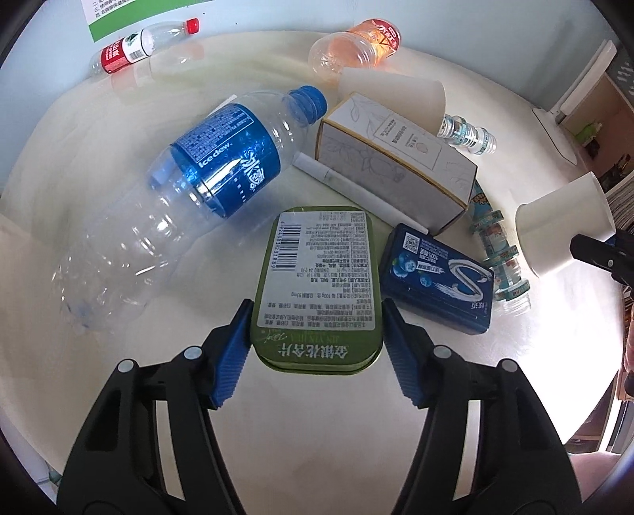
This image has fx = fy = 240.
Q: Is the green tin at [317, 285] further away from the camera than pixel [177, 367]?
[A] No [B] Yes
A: [B]
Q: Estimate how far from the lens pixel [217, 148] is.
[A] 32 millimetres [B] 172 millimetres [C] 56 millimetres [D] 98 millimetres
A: [D]
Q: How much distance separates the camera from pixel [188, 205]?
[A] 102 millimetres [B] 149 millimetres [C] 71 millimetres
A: [A]
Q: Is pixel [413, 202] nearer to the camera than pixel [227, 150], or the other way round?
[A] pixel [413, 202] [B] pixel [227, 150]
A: [B]
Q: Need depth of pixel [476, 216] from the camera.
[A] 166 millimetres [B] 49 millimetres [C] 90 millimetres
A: [A]
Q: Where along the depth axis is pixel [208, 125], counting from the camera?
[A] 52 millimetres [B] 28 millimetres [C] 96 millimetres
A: [C]
